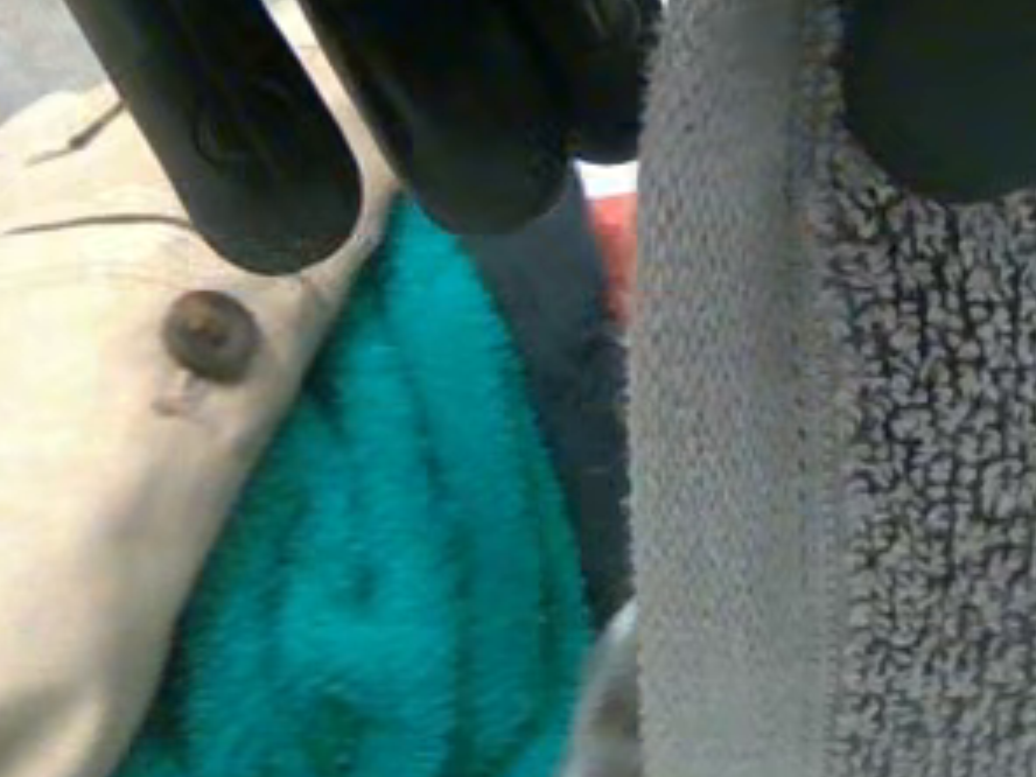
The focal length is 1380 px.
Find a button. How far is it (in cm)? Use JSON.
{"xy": [211, 334], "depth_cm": 22.5}
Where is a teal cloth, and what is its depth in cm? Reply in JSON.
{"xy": [341, 694], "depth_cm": 22.3}
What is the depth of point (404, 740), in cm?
22.7
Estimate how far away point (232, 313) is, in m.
0.229
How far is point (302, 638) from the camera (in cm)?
22.5
